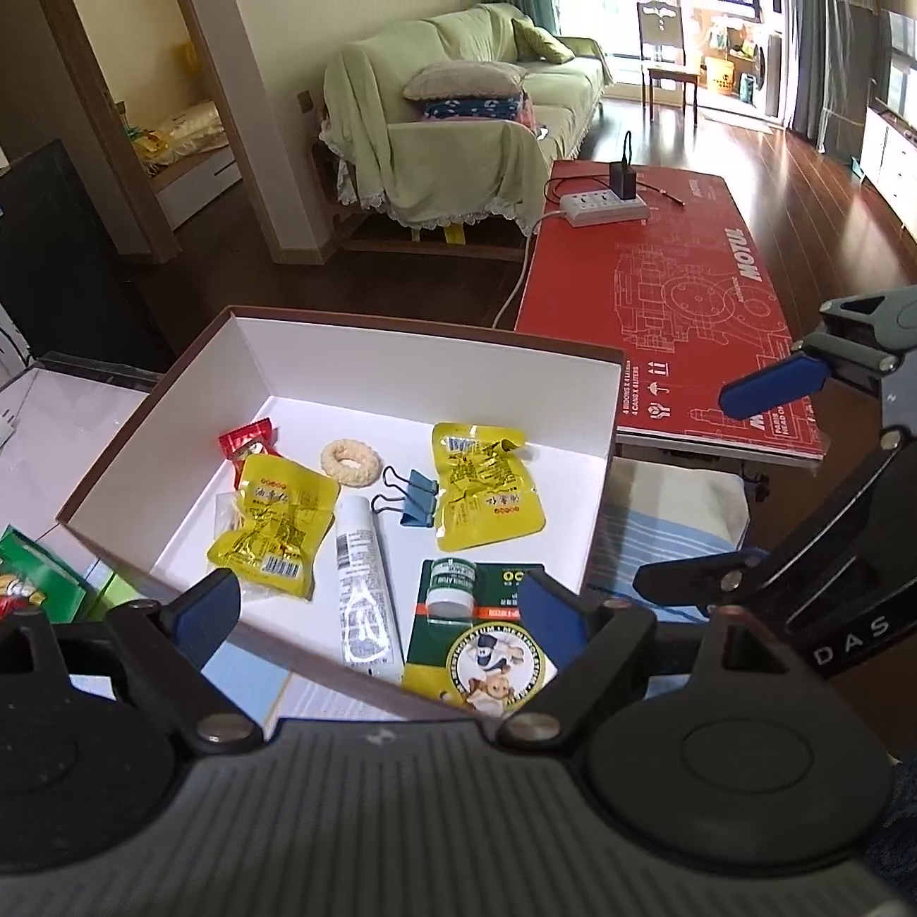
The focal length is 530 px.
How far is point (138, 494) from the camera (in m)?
0.396
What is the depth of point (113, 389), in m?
0.628
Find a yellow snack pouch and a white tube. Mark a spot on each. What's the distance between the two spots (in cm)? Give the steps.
Yellow snack pouch: at (277, 530), depth ≈ 39.3 cm
White tube: at (363, 586), depth ≈ 35.9 cm
Offset in the image plane ≈ 7.5 cm
Depth offset = 39.3 - 35.9 = 3.4 cm
Straight-line distance = sqrt(offset in the image plane^2 + depth offset^2) = sqrt(7.5^2 + 3.4^2) = 8.2 cm
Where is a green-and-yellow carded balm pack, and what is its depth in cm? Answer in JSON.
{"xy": [478, 628], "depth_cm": 33.9}
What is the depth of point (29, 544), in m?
0.431
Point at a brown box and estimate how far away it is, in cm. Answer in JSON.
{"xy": [164, 396], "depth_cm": 40.4}
